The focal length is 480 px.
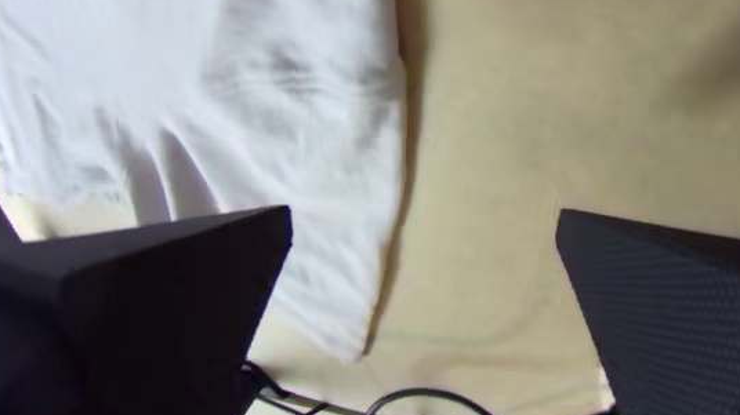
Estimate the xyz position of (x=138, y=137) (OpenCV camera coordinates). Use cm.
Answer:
(-13.0, -3.3, 24.2)

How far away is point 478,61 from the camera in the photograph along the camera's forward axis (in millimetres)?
130

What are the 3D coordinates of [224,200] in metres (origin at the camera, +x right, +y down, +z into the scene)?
(-0.074, -0.001, 0.234)

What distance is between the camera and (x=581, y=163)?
13.6 cm

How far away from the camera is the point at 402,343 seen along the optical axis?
0.247m

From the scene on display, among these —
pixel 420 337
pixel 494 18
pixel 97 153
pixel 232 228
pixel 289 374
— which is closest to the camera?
pixel 232 228

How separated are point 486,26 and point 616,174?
62mm

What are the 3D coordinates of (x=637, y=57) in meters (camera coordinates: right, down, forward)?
(0.072, -0.038, 0.108)

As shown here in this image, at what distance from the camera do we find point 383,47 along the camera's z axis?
0.456 ft

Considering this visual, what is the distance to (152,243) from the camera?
0.068 meters

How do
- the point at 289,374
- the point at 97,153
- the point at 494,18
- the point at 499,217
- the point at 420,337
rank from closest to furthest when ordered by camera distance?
the point at 494,18 < the point at 499,217 < the point at 420,337 < the point at 97,153 < the point at 289,374

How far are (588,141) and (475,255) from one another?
0.068m

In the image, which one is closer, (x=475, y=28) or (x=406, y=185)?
(x=475, y=28)

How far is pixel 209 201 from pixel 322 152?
0.092 m

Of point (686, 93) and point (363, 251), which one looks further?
point (363, 251)

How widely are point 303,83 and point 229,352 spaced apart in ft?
0.341

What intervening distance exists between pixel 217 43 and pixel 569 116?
0.131m

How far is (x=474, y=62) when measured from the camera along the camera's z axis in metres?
0.131

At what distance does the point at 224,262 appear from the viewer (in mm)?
86

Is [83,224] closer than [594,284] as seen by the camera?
No

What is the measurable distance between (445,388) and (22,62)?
14.45 inches

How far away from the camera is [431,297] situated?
0.210 meters

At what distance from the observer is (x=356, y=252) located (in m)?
0.207
